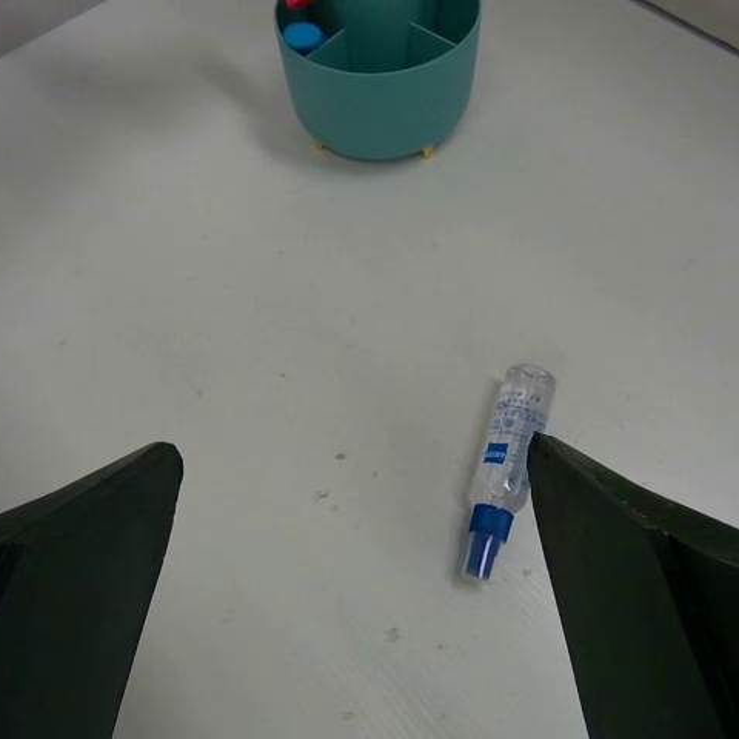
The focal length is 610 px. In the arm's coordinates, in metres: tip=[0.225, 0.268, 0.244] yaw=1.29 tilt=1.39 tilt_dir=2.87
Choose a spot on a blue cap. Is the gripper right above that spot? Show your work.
Blue cap: at (488, 522)
Spot straight below the gripper: (388, 602)
Gap right in the picture ~ 0.057 m
Gap up in the picture ~ 0.037 m
Picture right, in the arm's axes = (cos(yaw), sin(yaw)) = (cos(1.29), sin(1.29)) = (0.277, 0.961)
Picture up, in the arm's axes = (-sin(yaw), cos(yaw)) = (-0.961, 0.277)
Move = gap right * picture right + gap up * picture up = 0.057 * (0.277, 0.961) + 0.037 * (-0.961, 0.277) = (-0.020, 0.065) m
New position = tip + move = (0.225, 0.268) + (-0.020, 0.065) = (0.205, 0.333) m
Length of the move = sqrt((-0.020)**2 + 0.065**2) = 0.068 m
Lined up (within 0.02 m)? 0.068 >= 0.02, so no
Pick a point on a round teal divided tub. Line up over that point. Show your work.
Round teal divided tub: at (382, 91)
Spot straight below the gripper: (388, 602)
Gap right in the picture ~ 0.007 m
Gap up in the picture ~ 0.312 m
Picture right, in the arm's axes = (cos(yaw), sin(yaw)) = (cos(1.29), sin(1.29)) = (0.277, 0.961)
Picture up, in the arm's axes = (-sin(yaw), cos(yaw)) = (-0.961, 0.277)
Move = gap right * picture right + gap up * picture up = 0.007 * (0.277, 0.961) + 0.312 * (-0.961, 0.277) = (-0.298, 0.093) m
New position = tip + move = (0.225, 0.268) + (-0.298, 0.093) = (-0.073, 0.361) m
Length of the move = sqrt((-0.298)**2 + 0.093**2) = 0.312 m
Lined up already (within 0.02 m)? 0.312 >= 0.02, so no
